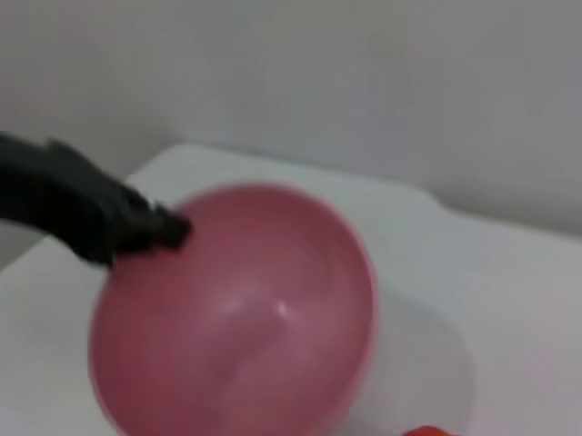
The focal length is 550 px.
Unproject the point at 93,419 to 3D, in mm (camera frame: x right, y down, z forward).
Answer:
(-153, 151, 418)

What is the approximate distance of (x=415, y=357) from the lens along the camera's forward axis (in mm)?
378

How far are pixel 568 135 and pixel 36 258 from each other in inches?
21.83

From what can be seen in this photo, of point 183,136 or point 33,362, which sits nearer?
point 33,362

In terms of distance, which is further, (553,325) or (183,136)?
(183,136)

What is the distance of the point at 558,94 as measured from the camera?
0.369 m

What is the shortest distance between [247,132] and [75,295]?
251mm

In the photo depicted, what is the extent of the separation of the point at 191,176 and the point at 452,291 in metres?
0.368

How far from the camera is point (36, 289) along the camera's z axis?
58.3cm

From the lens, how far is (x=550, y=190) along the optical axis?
421 mm

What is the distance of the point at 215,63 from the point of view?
577mm

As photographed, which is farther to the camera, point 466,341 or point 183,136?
point 183,136

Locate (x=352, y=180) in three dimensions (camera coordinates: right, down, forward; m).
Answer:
(0.057, -0.040, 0.564)

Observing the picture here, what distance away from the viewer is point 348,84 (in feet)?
1.596

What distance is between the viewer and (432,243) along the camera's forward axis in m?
0.459

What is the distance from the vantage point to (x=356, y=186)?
55.4 cm

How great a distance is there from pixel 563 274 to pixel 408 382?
138mm
